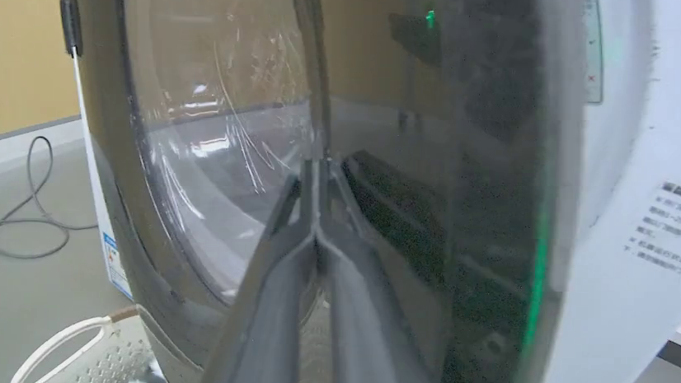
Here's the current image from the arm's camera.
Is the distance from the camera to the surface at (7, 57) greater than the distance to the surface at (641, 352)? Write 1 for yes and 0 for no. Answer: 1
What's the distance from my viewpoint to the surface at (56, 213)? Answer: 82.3 centimetres.
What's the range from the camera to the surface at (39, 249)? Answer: 73.2 centimetres.
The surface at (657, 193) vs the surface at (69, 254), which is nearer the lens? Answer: The surface at (657, 193).
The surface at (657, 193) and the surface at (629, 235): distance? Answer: 2.9 centimetres.
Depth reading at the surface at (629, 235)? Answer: 23.7 centimetres.
